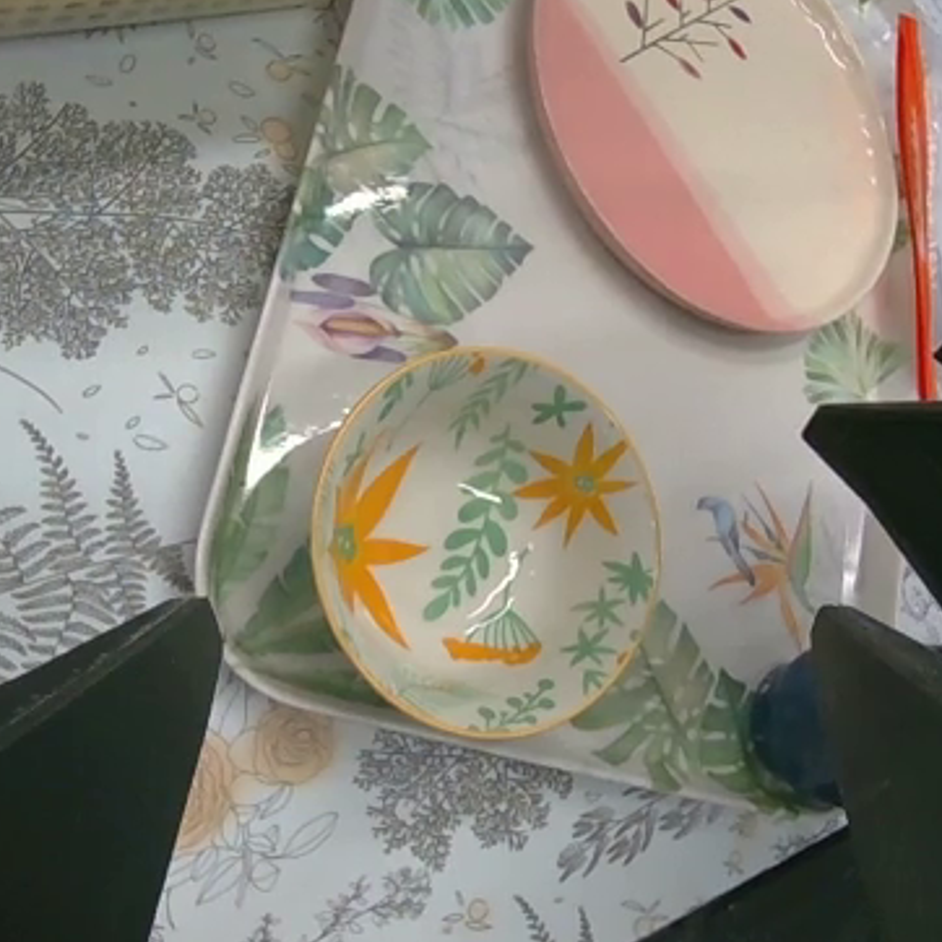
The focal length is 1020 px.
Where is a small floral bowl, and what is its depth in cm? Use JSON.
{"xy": [485, 547], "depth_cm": 36.1}
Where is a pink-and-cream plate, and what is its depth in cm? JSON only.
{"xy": [711, 118], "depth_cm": 45.6}
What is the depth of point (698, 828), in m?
0.409
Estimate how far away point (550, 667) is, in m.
0.339
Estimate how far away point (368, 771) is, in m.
0.344
